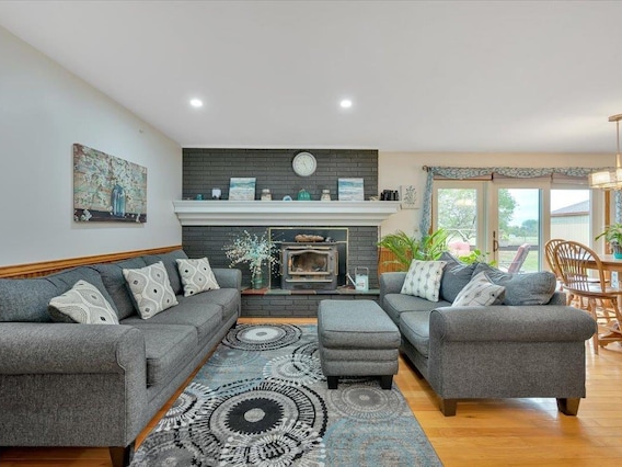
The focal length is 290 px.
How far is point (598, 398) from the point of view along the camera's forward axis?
2.09 m

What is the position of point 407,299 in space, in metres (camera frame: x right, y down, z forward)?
(0.97, 0.66, 2.94)

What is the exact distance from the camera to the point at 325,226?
4388 millimetres

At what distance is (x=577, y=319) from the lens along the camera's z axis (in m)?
1.77

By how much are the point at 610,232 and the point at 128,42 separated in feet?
15.9

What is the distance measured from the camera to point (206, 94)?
267 centimetres

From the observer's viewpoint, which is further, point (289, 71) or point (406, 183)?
point (406, 183)

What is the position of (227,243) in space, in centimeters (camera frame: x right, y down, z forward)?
(-126, 15, 440)

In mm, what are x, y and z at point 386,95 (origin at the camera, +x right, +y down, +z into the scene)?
(684, -1255, 2676)

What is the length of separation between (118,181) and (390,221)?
142 inches

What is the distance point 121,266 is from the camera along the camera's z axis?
253 cm

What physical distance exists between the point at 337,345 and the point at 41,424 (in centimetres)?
163

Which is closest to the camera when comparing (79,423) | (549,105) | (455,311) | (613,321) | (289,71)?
(79,423)

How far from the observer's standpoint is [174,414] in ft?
6.08

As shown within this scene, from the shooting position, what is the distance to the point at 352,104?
9.40 ft

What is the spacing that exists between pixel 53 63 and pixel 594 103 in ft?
15.4

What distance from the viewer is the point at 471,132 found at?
3670 millimetres

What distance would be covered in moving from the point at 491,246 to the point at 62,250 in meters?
5.34

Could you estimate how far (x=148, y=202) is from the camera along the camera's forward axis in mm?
3422

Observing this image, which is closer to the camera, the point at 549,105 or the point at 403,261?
the point at 549,105

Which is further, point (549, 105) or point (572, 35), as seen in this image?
point (549, 105)

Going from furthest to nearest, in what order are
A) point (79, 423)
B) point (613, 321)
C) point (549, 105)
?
1. point (613, 321)
2. point (549, 105)
3. point (79, 423)

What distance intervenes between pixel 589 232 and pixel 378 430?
17.1ft
